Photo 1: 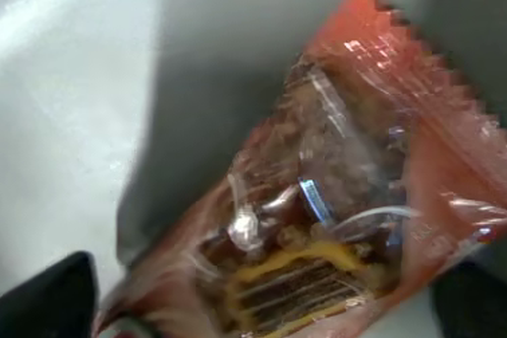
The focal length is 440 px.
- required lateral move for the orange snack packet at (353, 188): right
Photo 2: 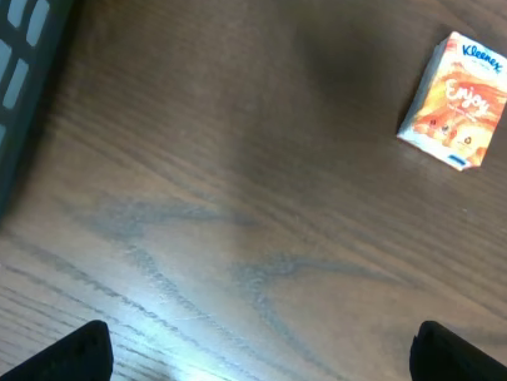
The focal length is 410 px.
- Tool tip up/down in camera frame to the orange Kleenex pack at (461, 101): up
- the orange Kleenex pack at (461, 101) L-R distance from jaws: right: 5 inches
